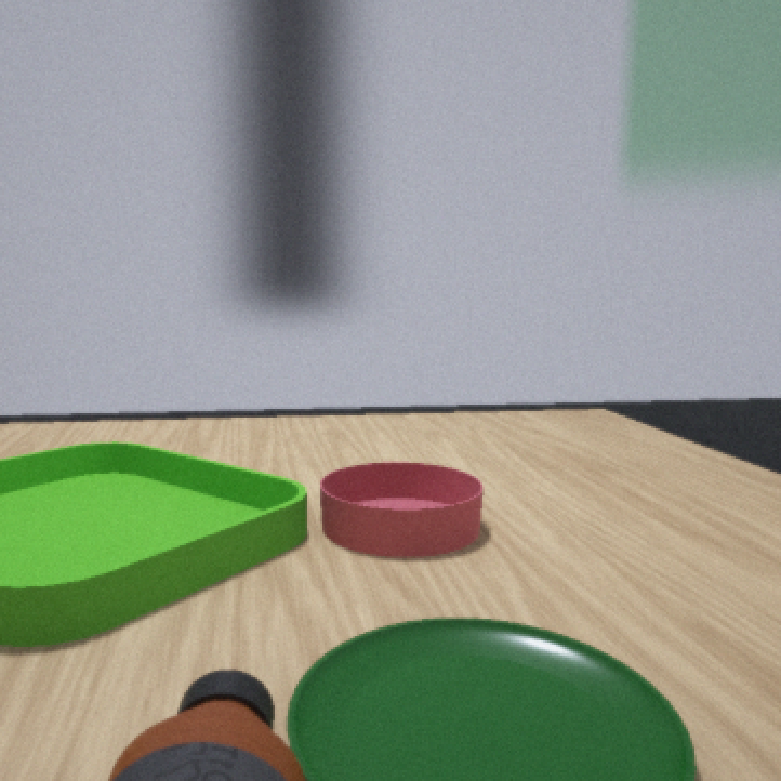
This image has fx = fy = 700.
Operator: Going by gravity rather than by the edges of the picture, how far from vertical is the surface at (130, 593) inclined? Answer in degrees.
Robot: about 0 deg
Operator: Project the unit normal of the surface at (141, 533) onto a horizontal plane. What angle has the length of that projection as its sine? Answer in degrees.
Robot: about 0 deg
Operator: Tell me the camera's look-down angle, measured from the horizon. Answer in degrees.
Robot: about 9 deg
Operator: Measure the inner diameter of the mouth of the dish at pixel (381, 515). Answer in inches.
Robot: about 4.1 inches
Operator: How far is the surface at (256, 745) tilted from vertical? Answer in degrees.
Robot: about 58 deg
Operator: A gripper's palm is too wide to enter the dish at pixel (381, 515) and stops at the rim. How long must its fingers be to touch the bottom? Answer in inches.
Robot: about 1.1 inches
